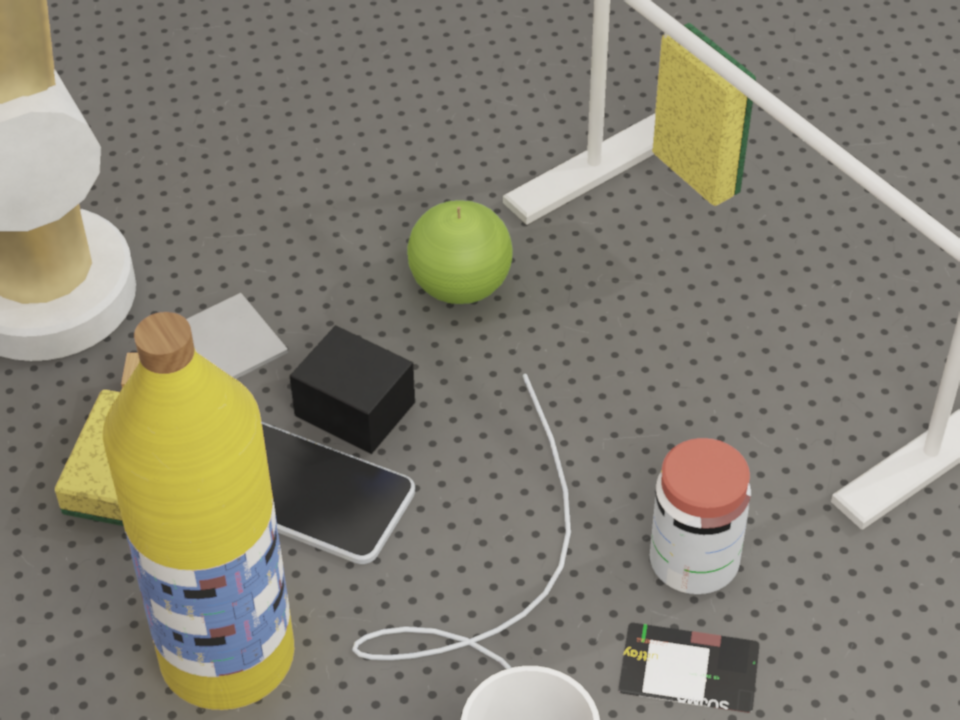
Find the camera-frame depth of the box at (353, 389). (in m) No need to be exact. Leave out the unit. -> 1.3
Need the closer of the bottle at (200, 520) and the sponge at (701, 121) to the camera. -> bottle
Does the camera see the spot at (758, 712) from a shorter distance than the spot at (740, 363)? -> Yes.
